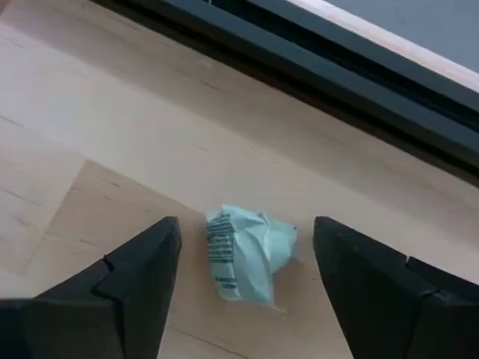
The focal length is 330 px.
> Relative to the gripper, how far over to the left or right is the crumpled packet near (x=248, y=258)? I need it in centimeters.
Left: 0.4 centimeters
